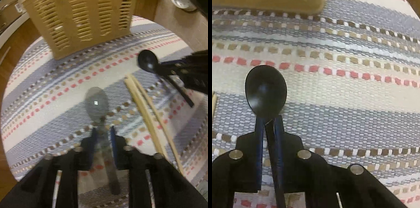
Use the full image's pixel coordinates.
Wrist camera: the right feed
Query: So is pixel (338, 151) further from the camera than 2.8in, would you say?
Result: yes
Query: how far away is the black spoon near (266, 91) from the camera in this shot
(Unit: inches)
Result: 4.9
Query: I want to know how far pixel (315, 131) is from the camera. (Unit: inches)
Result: 5.6
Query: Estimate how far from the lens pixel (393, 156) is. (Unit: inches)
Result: 6.1
